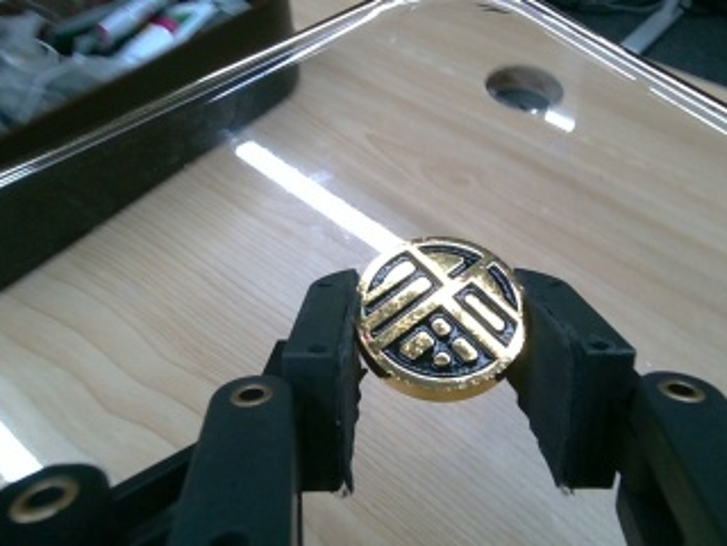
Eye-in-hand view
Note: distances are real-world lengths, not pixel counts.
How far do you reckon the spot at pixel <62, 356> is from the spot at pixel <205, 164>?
120mm
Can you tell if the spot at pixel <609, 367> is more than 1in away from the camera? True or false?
True
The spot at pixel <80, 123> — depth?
214mm
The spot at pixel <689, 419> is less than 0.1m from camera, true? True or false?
True
